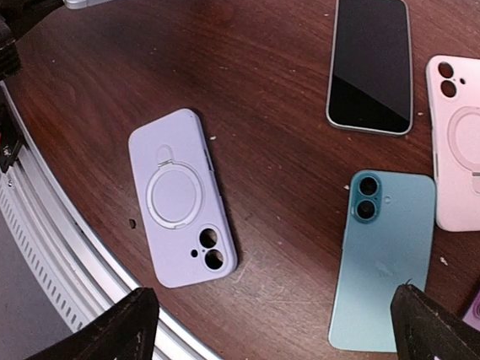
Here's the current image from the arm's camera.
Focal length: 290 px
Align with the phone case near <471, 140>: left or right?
right
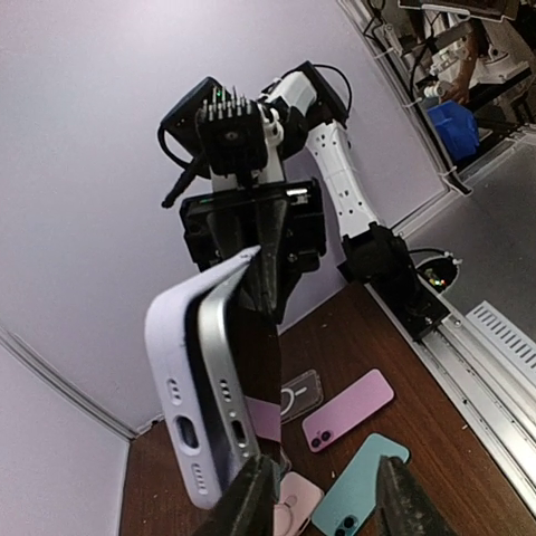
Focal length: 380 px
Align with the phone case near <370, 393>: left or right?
right
